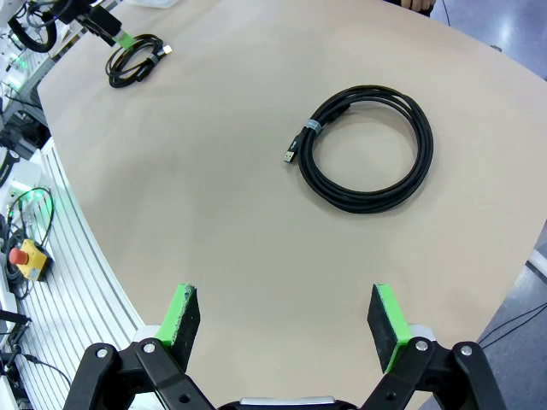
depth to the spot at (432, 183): 29.6 cm
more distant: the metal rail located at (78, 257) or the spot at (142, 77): the metal rail located at (78, 257)
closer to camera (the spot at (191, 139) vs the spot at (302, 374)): the spot at (302, 374)
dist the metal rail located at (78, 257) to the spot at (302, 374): 57.6 cm
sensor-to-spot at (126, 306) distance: 51.4 cm
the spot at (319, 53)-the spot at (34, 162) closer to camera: the spot at (319, 53)
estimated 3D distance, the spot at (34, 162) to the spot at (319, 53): 94.6 cm
